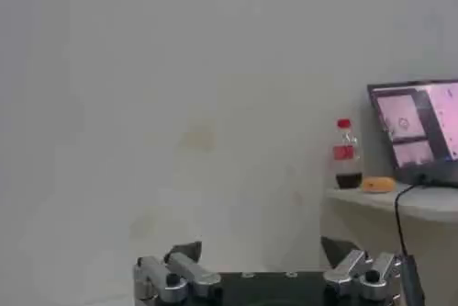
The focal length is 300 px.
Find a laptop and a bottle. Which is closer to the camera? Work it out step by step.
Laptop: at (442, 142), depth ≈ 79.2 cm
Bottle: at (347, 149), depth ≈ 71.5 cm
Compare the depths: 71.5 < 79.2
Closer to the camera: bottle
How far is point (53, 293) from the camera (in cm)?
62.9
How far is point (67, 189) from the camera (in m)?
0.626
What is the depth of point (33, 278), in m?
0.618
